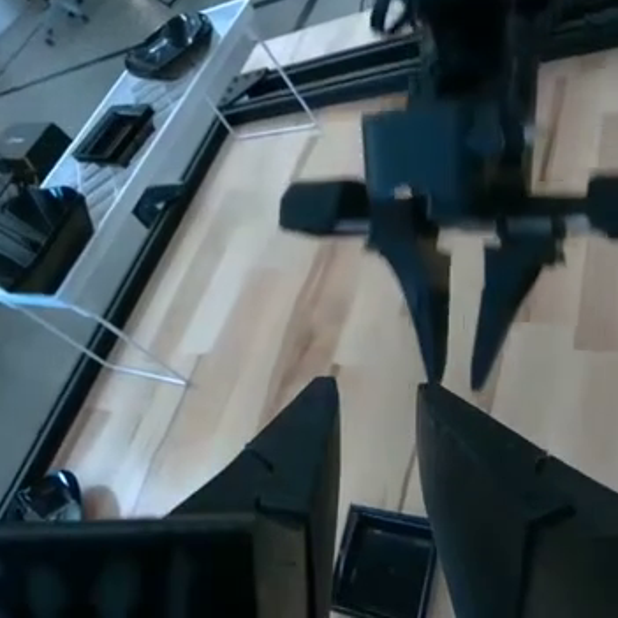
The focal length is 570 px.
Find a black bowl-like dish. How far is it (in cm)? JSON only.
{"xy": [166, 55], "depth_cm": 51.2}
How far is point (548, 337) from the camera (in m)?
0.377
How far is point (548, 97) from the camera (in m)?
0.499
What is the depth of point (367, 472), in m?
0.385
